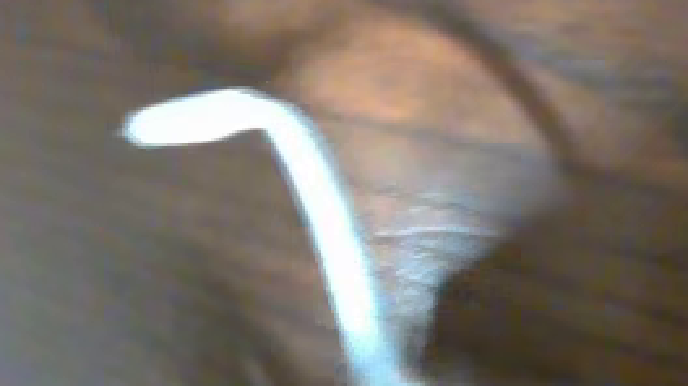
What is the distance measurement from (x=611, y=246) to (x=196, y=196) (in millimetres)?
63

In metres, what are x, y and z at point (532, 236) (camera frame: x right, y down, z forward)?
(0.024, 0.005, 0.104)

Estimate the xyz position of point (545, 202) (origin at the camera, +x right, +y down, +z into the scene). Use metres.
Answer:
(0.025, 0.001, 0.102)

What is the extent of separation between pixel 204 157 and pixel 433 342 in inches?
1.75

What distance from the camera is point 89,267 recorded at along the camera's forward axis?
14.3cm

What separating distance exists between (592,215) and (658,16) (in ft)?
0.080

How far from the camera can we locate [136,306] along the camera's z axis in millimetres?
138

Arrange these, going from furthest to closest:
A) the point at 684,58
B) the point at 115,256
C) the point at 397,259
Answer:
the point at 115,256, the point at 397,259, the point at 684,58

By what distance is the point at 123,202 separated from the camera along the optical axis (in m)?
0.138

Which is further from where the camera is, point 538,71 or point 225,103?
point 225,103

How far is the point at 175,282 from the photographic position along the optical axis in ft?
0.439

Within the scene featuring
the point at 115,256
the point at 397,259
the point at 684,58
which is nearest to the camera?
the point at 684,58

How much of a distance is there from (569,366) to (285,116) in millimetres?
51

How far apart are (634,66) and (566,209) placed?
0.019m

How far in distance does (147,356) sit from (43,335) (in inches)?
0.92

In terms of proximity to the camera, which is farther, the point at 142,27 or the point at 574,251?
the point at 142,27

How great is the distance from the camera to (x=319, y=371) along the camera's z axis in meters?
0.121

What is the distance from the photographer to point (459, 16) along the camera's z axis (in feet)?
0.349

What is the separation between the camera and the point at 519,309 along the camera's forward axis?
105 millimetres

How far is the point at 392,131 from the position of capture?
0.112 meters

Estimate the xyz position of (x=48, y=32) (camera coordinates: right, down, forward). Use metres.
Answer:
(-0.048, -0.026, 0.143)

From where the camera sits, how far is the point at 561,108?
100 millimetres

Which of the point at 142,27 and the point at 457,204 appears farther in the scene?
the point at 142,27
